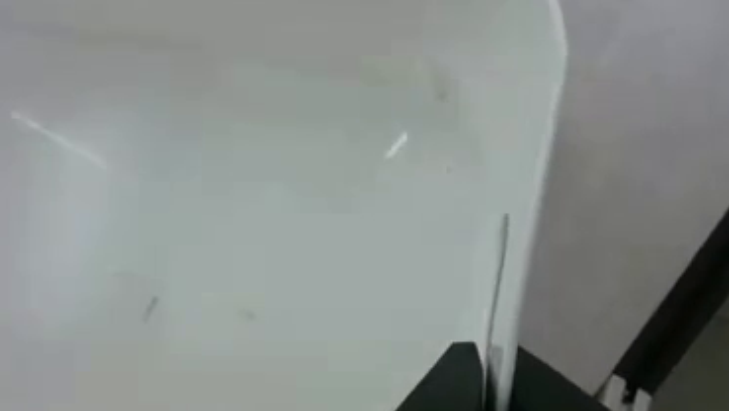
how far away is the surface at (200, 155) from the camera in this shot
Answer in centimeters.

22.7cm.

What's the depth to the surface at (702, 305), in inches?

8.6in.

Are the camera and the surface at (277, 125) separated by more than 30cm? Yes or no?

No.

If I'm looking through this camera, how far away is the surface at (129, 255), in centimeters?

23.2cm.

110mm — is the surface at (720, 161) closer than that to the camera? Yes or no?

No.

